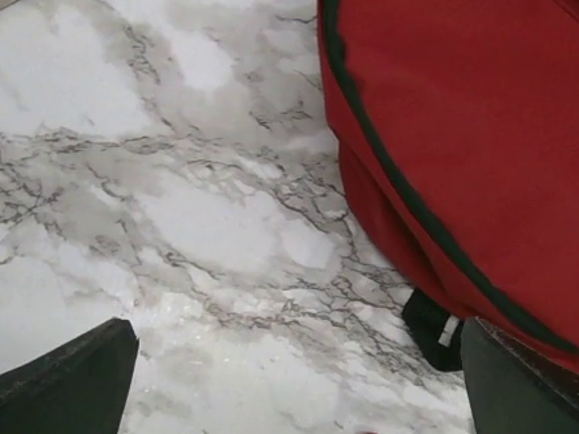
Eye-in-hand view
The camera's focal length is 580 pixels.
What's the range from the camera to point 360,349? I need it in centimeters.

31.2 centimeters

Which one is more distant from the lens: point 574,424 or point 37,53?

point 37,53

How far off is point 493,72 from whoever took this picture? I need it in centimeters.

29.5 centimeters

By how much does the camera's distance to point 194,154 exceed its distance to point 558,356? I need it in centimeters.

5.9 centimeters

How far from point 194,154 is point 574,424? I need it in centimeters.

28.1 centimeters

Checking: how far is point 339,279 from my camera right now? I need it in centimeters.

32.1 centimeters

